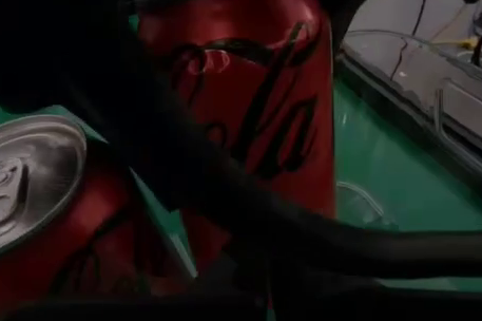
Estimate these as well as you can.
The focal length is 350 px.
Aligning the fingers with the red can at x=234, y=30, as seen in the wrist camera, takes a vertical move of 6 centimeters up.
